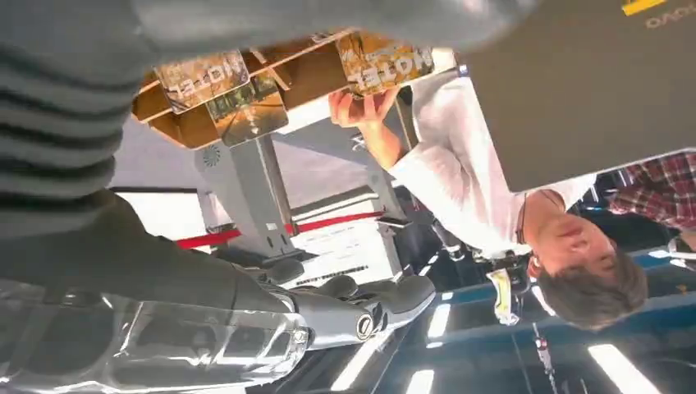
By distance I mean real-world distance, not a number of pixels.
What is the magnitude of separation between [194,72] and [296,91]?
71 mm

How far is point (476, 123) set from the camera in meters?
0.874

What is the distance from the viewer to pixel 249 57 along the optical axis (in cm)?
23.2

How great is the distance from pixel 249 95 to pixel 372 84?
0.090m

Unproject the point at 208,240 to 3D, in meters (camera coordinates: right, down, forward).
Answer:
(-0.613, 0.181, 1.551)

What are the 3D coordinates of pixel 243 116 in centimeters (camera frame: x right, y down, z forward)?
(-7.9, -6.2, 26.5)

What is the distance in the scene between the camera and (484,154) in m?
0.861

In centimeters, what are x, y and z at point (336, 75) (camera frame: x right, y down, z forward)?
(-0.9, -8.6, 24.8)

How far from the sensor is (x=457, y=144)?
35.40 inches

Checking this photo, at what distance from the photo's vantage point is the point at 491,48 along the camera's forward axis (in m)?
0.372

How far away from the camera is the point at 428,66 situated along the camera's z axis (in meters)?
0.225

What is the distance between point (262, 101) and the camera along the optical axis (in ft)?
0.846

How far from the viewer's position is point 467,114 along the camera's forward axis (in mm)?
882

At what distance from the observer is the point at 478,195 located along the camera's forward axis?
859 mm
